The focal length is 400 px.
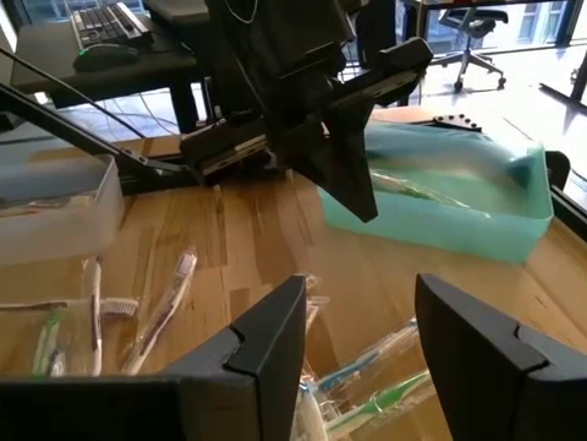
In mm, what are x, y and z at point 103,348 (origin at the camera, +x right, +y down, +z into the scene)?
(-166, 112, 363)

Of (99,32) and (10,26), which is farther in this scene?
(10,26)

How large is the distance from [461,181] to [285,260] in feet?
0.916

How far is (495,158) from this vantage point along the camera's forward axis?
20.91 inches

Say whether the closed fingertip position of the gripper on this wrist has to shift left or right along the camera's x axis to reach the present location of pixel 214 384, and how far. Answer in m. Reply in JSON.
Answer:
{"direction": "left", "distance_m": 0.029}

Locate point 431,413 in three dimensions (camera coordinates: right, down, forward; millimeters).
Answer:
(105, 146, 291)

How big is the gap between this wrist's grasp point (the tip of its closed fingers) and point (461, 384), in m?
0.038

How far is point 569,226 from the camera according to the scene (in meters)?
0.445

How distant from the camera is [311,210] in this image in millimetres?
512

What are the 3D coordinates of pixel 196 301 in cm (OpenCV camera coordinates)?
(-9.5, 8.1, 40.3)

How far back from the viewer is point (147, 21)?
106.1 centimetres

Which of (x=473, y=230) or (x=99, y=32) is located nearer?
(x=473, y=230)

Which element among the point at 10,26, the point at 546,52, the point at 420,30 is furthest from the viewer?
the point at 546,52

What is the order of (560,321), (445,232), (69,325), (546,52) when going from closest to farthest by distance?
(560,321), (69,325), (445,232), (546,52)

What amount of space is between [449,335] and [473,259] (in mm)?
376

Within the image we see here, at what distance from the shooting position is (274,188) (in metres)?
0.561

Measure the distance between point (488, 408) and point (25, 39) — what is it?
4.193 ft

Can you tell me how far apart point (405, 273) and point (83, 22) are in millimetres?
1079

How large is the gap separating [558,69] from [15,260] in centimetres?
407.4

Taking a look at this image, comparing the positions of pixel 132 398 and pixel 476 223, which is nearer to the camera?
pixel 132 398

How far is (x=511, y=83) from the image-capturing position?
3.147 m

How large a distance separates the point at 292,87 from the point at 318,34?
4.4 cm

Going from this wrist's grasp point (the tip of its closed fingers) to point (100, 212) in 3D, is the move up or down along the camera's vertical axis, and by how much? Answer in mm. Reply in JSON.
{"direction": "up", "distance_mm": 27}

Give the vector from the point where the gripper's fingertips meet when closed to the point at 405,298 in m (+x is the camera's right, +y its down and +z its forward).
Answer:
(0.090, 0.058, 0.275)

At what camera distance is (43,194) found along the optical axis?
53.3cm

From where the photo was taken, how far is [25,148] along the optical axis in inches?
101.44

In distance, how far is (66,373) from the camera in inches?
13.50
